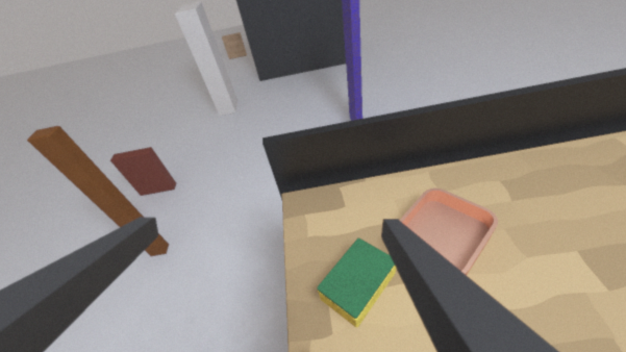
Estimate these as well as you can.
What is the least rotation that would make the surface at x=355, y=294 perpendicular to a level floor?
90°
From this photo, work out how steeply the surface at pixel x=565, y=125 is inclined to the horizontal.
90°
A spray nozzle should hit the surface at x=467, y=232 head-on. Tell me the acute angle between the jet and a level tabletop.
90°
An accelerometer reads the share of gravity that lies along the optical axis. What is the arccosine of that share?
47°
